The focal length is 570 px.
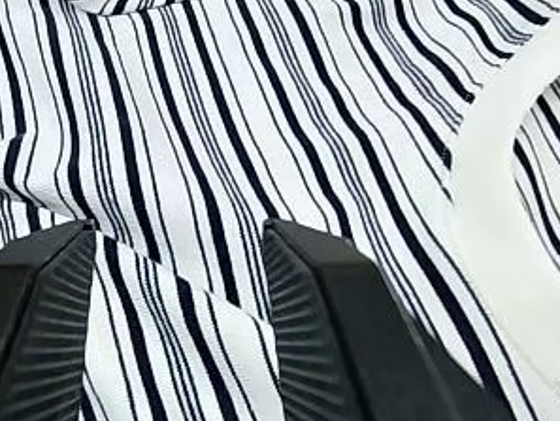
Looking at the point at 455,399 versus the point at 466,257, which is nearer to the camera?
the point at 455,399

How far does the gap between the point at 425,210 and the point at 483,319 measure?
0.035m

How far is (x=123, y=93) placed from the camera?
0.648 feet

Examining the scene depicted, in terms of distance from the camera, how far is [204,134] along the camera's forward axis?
0.622ft

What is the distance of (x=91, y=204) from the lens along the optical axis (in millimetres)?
172

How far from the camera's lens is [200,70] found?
0.673ft

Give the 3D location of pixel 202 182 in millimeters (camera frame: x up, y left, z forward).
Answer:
(9, 25, 179)

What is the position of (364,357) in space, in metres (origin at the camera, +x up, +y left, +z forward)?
(-0.016, -0.009, 0.064)

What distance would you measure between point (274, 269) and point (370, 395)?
41 millimetres

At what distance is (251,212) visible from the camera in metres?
0.174

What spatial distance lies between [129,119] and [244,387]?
0.324 ft

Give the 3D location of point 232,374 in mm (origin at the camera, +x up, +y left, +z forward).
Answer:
(-42, 12, 146)

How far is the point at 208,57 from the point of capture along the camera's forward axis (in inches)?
8.20

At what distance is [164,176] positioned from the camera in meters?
0.179

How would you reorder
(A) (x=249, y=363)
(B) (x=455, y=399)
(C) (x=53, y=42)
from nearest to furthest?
(B) (x=455, y=399)
(A) (x=249, y=363)
(C) (x=53, y=42)

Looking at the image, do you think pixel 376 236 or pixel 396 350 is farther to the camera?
pixel 376 236

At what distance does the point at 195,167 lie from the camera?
0.183 m

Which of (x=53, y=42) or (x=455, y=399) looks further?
(x=53, y=42)

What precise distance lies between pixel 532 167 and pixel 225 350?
10.4 cm

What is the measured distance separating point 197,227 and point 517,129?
0.332ft

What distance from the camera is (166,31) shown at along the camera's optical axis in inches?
8.43

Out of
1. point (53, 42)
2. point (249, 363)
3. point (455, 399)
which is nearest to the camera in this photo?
point (455, 399)

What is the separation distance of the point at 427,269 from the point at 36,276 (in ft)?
0.384
